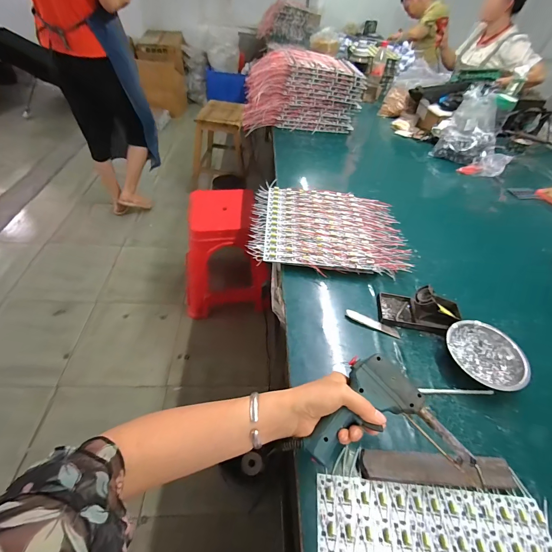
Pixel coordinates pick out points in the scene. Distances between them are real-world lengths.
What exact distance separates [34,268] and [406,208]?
5.982 feet

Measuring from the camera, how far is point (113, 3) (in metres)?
1.05

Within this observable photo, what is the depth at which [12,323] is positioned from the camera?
4.179 ft

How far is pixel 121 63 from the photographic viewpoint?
1.23 metres

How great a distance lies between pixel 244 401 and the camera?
1.171 ft

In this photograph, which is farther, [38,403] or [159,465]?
[38,403]

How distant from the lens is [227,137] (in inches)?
100.30

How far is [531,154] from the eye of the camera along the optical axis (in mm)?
1328

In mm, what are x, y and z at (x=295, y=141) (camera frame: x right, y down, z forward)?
(80, -548, 1225)

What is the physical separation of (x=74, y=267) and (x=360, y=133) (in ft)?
5.29

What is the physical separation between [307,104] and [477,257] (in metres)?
0.81

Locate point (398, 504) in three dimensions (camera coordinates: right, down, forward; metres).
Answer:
(0.155, 0.288, 0.380)

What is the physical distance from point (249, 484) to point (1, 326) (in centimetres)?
120.1

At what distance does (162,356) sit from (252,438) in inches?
40.03

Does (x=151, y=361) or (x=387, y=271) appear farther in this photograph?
(x=151, y=361)

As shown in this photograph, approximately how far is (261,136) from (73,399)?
1.54 meters

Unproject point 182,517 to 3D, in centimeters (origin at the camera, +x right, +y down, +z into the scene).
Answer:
(-28.6, 73.7, 91.7)

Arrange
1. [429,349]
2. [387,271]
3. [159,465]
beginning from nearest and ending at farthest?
1. [159,465]
2. [429,349]
3. [387,271]

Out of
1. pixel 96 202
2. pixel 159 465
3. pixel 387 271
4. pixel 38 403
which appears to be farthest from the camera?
pixel 96 202

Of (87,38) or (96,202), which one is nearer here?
(87,38)

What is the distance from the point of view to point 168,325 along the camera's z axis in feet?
4.40

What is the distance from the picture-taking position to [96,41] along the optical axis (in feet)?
3.59

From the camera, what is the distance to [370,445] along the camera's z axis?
435 millimetres
